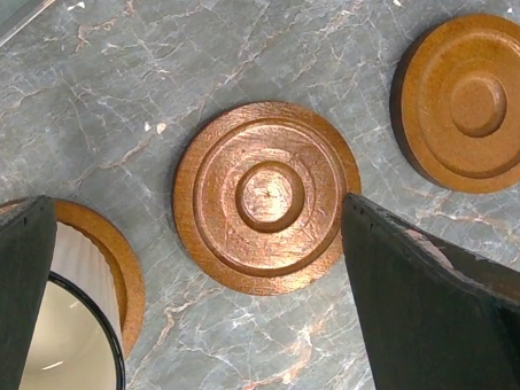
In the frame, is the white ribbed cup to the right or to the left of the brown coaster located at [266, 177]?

left

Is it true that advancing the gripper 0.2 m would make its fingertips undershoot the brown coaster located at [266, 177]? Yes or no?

no

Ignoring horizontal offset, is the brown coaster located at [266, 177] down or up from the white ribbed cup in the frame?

up

